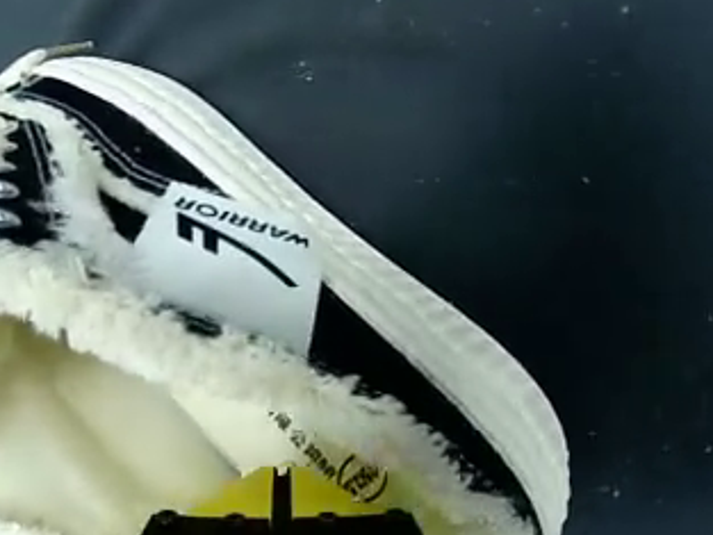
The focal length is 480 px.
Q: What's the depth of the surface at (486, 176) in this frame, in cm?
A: Around 11.3 centimeters.
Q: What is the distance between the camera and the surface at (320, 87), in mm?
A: Around 129 millimeters.
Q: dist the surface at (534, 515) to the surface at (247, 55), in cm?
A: Around 14.4 centimeters.
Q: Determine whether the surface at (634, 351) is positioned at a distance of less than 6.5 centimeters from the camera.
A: No.
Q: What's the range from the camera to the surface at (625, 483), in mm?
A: Around 102 millimeters.
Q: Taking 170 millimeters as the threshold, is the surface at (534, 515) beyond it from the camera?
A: No.
